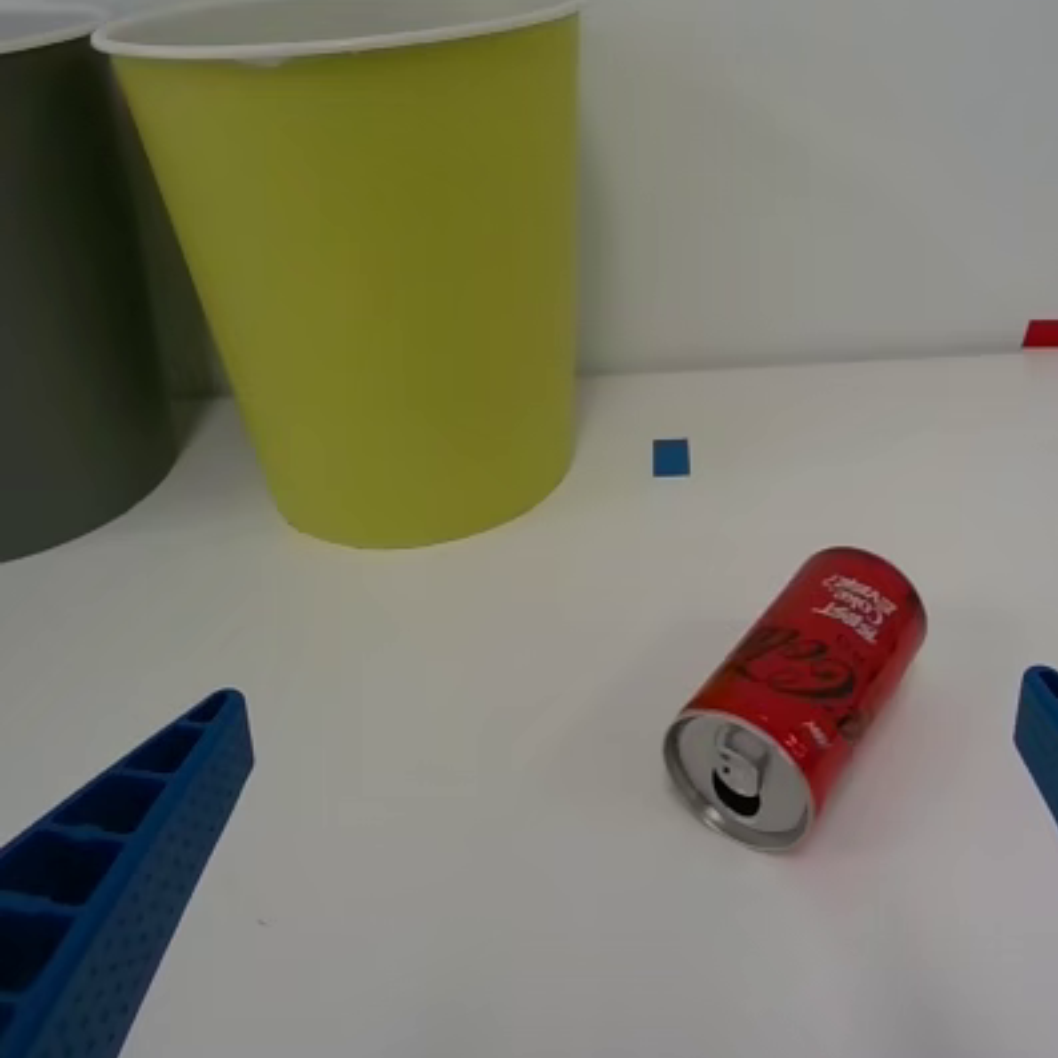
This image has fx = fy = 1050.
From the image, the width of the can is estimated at 4.7 centimetres.
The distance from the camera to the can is 31.0 centimetres.
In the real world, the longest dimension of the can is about 11.1 centimetres.
